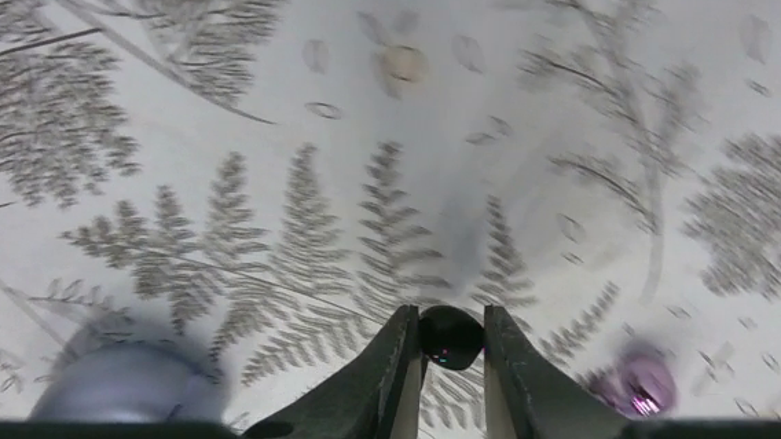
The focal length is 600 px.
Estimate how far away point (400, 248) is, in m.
0.156
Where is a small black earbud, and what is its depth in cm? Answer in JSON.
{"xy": [451, 336], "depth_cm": 15.1}
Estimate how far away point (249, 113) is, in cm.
13.6
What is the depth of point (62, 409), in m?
0.156
